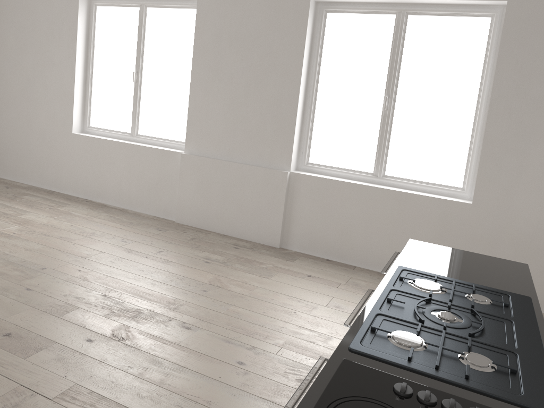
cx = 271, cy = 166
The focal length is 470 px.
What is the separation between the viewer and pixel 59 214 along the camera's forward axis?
5.31m

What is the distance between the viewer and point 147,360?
8.83 ft

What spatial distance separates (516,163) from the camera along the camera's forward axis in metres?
4.05

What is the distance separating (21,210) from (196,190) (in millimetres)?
1999

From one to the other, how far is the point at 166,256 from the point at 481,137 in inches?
123

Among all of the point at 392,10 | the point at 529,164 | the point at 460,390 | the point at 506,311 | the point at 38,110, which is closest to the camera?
the point at 460,390

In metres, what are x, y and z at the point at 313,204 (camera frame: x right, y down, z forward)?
(0.43, 0.40, 4.86)

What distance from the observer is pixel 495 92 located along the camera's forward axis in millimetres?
4076

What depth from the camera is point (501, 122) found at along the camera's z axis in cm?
408

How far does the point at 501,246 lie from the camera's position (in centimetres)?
416

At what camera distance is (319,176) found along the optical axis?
4.82m

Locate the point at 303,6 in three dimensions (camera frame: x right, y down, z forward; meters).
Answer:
(0.32, -1.61, 4.73)

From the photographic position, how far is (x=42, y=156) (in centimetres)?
645

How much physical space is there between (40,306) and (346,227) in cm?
281

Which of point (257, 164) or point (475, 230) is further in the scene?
point (257, 164)

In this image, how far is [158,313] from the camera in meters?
3.26

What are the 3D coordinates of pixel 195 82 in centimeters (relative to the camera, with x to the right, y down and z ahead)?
(-87, -95, 534)

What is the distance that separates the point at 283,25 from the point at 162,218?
265 cm

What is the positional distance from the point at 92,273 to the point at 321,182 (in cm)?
231

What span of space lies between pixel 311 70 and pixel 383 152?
3.75 ft

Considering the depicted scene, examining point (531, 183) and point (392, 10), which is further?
point (392, 10)

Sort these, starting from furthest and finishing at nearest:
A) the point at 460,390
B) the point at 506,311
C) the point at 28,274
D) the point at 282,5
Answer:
the point at 282,5 > the point at 28,274 > the point at 506,311 > the point at 460,390

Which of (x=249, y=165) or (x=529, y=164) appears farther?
(x=249, y=165)
